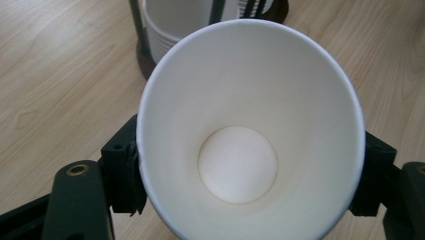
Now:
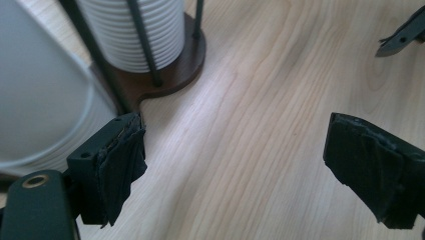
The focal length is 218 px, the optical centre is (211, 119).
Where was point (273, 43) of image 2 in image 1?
[337, 12]
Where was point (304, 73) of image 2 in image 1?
[362, 37]
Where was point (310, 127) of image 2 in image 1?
[367, 76]
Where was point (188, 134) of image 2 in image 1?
hidden
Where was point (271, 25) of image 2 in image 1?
out of view
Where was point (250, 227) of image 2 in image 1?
hidden
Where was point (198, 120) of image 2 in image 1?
hidden
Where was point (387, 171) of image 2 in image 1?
on the gripper
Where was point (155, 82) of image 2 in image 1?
hidden
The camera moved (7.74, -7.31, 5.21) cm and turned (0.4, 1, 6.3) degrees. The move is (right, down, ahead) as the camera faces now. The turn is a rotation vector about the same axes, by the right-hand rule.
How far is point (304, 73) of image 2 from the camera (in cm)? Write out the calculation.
In image 1: (362, 37)
Lens distortion: small
With the camera's turn undone = (362, 37) rotated by (-0.4, -1, -6.3) degrees = (346, 24)
Parallax in y = 24 − 73 = -49 px
Pixels from centre = 24 − 119 = -95 px
Depth = (focal length × move down − pixels from centre × move ahead) ÷ parallax = (218 × (-7.31) − (-95) × 5.21) ÷ (-49) = (-1593.58 − (-494.95)) ÷ (-49) = -1098.63 ÷ (-49) = 22.4 cm
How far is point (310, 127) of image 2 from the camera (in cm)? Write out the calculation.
In image 1: (367, 76)
Lens distortion: small
With the camera's turn undone = (367, 76) rotated by (-0.4, -1, -6.3) degrees = (356, 62)
Parallax in y = 62 − 127 = -65 px
Pixels from centre = 62 − 119 = -57 px
Depth = (focal length × move down − pixels from centre × move ahead) ÷ parallax = (218 × (-7.31) − (-57) × 5.21) ÷ (-65) = (-1593.58 − (-296.97)) ÷ (-65) = -1296.61 ÷ (-65) = 19.9 cm
